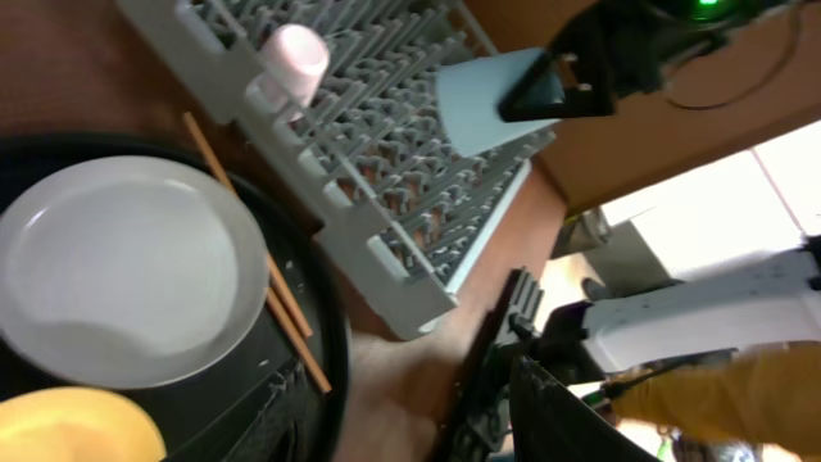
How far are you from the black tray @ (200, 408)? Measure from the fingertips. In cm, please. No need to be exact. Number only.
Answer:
31
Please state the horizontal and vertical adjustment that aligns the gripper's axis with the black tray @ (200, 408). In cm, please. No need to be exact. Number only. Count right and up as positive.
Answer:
[-17, -20]
